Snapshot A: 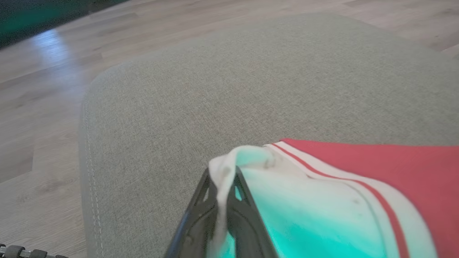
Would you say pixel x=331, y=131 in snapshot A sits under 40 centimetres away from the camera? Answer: Yes.
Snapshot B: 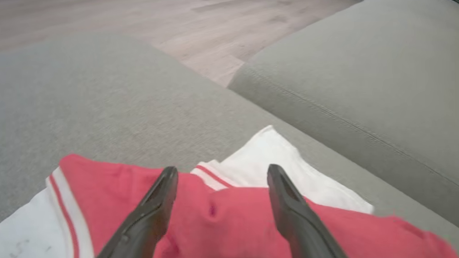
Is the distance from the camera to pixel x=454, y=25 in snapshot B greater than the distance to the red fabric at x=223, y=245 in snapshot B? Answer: Yes.
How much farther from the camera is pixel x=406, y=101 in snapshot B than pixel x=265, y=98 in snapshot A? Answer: 17.9 centimetres.
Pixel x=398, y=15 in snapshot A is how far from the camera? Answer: Approximately 141.8 centimetres.
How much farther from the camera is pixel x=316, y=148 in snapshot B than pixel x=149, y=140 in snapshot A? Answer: 5.1 centimetres.
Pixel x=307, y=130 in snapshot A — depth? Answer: Approximately 19.5 centimetres.
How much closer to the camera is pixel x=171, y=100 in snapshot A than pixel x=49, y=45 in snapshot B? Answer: 9.4 centimetres.
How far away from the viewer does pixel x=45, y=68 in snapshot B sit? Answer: Approximately 29.1 centimetres.
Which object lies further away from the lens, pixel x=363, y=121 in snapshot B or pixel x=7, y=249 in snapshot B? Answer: Pixel x=363, y=121 in snapshot B.
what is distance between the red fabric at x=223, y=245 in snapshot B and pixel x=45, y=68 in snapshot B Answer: Approximately 33.6 centimetres.
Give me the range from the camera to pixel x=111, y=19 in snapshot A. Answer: Approximately 158.1 centimetres.
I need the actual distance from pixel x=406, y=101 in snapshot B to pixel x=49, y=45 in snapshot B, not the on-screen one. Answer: Approximately 60.6 centimetres.
